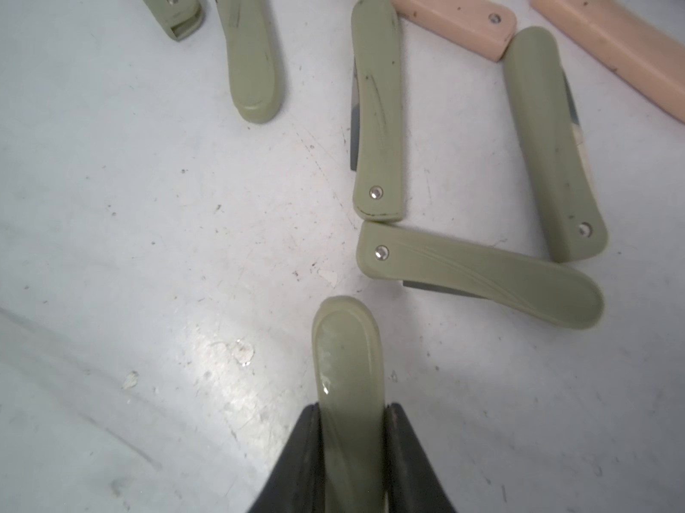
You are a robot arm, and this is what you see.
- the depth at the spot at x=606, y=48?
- ~0.126 metres
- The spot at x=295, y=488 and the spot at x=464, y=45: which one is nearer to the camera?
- The spot at x=295, y=488
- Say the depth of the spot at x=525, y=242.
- ~0.123 metres
